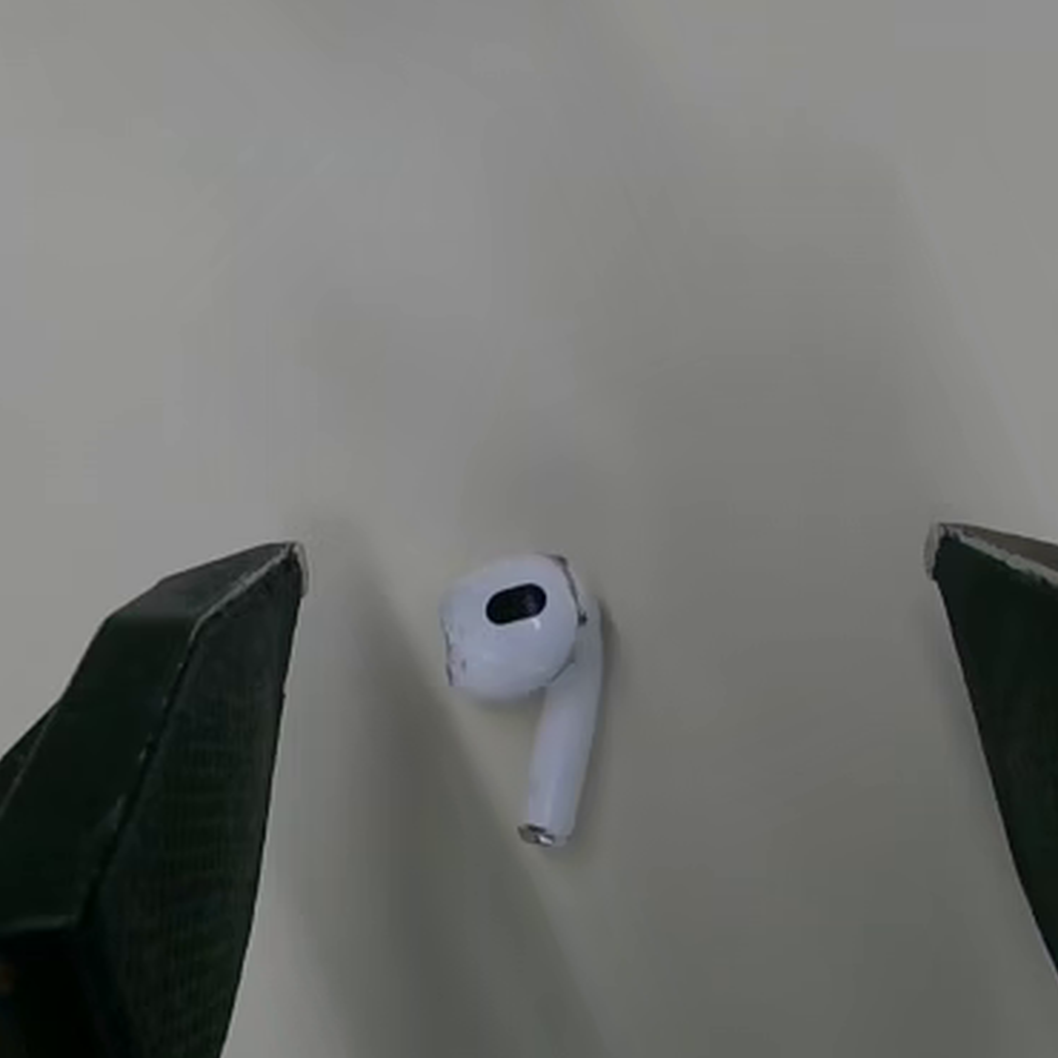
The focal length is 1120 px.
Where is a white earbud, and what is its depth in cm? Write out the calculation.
Location: (518, 621)
Edge pixels: (515, 559), (544, 843)
Size in the image = sqrt((544 - 515)^2 + (843 - 559)^2) = 285 px
Actual size: about 3.0 cm
Distance = focal length * actual size / size in the image = 1120 * 3.0 / 285 = 11.8 cm
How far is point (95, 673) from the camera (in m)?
0.071
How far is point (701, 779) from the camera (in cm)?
12.1
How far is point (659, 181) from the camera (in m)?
0.132
